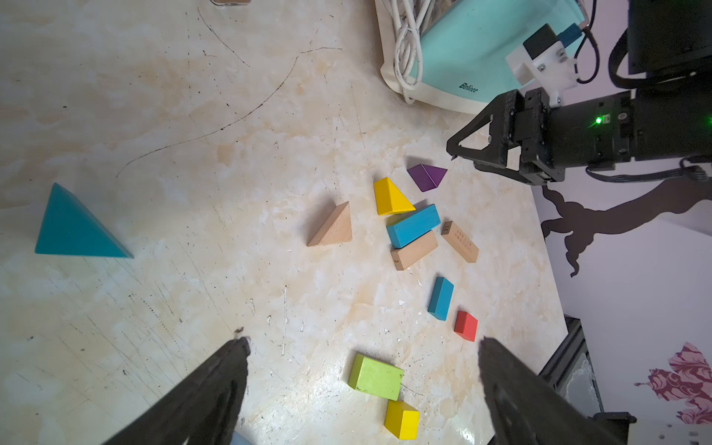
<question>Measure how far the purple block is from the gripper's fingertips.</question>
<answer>28.9 cm</answer>
